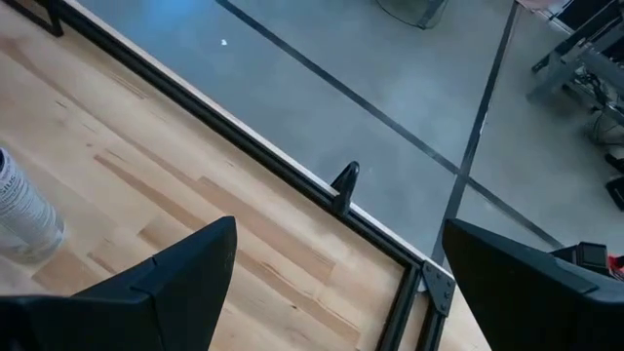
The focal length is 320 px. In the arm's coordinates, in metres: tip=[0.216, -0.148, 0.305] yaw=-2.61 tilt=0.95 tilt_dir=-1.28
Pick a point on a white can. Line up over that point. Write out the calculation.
White can: pixel (31, 222)
Where the gripper would land: (240, 325)
Gap right in the picture ≈ -0.201 m
Gap up in the picture ≈ 0.066 m
Picture right, in the arm's axes = (cos(yaw), sin(yaw)) = (cos(-2.61), sin(-2.61)) = (-0.862, -0.507)
Picture up, in the arm's axes = (-sin(yaw), cos(yaw)) = (0.507, -0.862)
Move = gap right × picture right + gap up × picture up = -0.201 × (-0.862, -0.507) + 0.066 × (0.507, -0.862) = (0.207, 0.045) m
Goal = tip + move = (0.216, -0.148) + (0.207, 0.045) = (0.423, -0.103) m
Length of the move = √(0.207² + 0.045²) = 0.212 m
Lined up already (within 0.02 m)? 0.212 ≥ 0.02, so no
